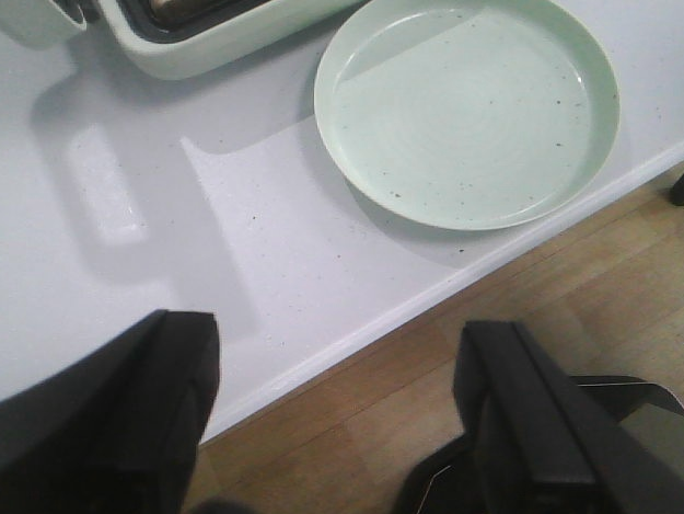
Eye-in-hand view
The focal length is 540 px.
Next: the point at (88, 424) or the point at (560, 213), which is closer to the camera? The point at (88, 424).
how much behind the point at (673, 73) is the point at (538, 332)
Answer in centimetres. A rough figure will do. 72 cm.
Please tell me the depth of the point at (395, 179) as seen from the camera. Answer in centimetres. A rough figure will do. 33 cm.
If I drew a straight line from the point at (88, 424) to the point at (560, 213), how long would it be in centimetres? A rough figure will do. 30 cm.
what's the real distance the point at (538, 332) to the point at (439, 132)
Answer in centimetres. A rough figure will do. 83 cm.
